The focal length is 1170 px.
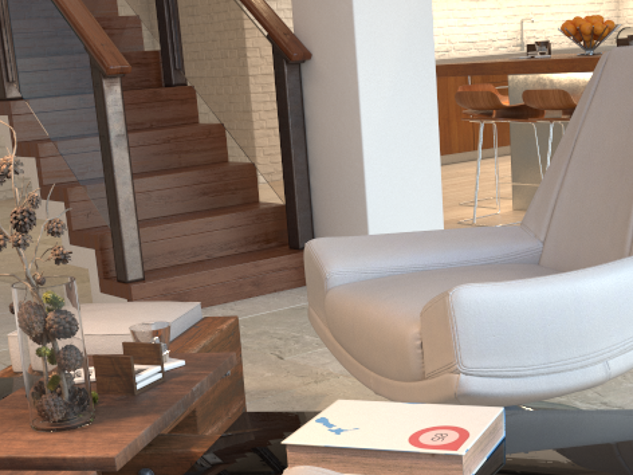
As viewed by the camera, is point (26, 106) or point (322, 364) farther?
point (26, 106)

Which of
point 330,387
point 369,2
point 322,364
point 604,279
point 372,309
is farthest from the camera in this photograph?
point 369,2

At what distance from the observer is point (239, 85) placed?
5.72 meters

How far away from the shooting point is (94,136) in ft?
16.5

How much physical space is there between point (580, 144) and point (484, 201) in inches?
181

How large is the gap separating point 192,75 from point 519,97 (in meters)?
2.18

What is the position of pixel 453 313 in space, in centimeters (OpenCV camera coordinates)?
(29, 16, 248)

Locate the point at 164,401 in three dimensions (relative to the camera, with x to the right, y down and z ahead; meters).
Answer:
(-0.30, 0.33, 2.33)

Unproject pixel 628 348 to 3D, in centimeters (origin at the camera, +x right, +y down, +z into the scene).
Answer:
(73, 26, 269)

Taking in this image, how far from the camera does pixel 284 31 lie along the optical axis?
537 cm

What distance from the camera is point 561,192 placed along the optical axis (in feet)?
10.8

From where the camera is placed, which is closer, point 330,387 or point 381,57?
point 330,387

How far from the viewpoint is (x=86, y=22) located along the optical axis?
16.2 ft

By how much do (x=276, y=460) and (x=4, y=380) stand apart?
108 centimetres

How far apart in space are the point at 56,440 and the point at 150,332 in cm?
46

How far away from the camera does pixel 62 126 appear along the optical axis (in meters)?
5.28

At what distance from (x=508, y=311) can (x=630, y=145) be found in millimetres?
785

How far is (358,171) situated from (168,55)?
150 cm

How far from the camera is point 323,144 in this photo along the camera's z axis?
5343 millimetres

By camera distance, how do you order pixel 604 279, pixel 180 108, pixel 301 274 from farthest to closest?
pixel 180 108
pixel 301 274
pixel 604 279

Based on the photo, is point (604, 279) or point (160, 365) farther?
point (604, 279)

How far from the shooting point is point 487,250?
3.35 m

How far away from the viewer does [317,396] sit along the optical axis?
3.63m
